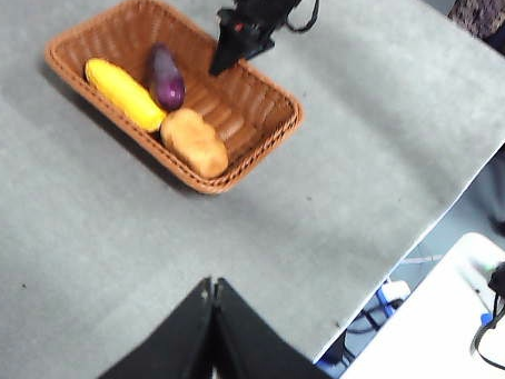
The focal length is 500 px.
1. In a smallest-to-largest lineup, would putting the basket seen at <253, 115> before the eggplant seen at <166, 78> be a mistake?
yes
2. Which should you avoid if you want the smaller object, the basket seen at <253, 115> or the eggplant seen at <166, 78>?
the basket
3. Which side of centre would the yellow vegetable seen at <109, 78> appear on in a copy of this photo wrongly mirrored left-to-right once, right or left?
right
